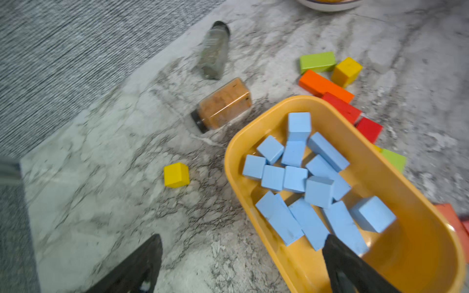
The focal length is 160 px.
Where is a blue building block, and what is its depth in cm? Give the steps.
Pixel: (304, 177)
Opposite edges: (284, 177), (305, 181)
Apparent span = sqrt((305 - 284)^2 + (181 - 177)^2) = 21 px
Physical span ≈ 2.8 cm
Depth = focal length * physical span / apparent span = 160 * 2.8 / 21 = 21.3 cm
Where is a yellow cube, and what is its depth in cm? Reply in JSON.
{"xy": [176, 175], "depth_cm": 25.9}
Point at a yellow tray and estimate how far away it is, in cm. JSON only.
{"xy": [418, 253], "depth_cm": 18.1}
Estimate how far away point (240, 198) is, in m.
0.200
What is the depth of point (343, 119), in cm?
20.8
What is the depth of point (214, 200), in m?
0.266
